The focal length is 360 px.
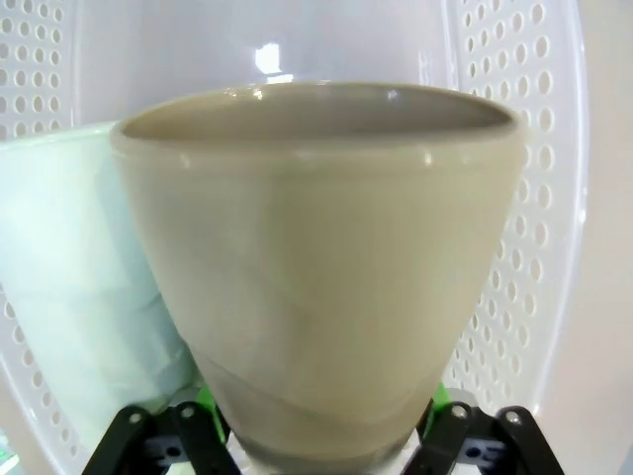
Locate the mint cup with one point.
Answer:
(69, 277)

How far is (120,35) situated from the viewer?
0.153 meters

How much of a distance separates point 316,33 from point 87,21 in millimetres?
135

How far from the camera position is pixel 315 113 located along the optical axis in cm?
11.5

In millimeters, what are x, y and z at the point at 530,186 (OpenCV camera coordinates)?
(108, -32, 163)

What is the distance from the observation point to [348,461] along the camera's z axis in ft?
0.306

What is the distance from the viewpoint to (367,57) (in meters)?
0.155

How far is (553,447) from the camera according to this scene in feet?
0.638

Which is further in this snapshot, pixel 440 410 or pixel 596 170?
pixel 596 170

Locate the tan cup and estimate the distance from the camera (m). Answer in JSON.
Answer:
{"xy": [316, 267], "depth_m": 0.056}

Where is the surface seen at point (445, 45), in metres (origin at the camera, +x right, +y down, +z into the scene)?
(0.062, -0.101, 0.152)

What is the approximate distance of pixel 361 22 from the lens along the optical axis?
15.2cm

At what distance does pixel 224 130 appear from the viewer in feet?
0.361

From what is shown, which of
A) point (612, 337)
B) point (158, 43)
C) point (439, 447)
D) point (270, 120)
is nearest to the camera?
point (439, 447)

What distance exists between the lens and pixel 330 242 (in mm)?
54

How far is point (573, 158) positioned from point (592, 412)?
182mm

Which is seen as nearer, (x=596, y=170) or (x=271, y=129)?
(x=271, y=129)

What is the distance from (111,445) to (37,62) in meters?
0.167
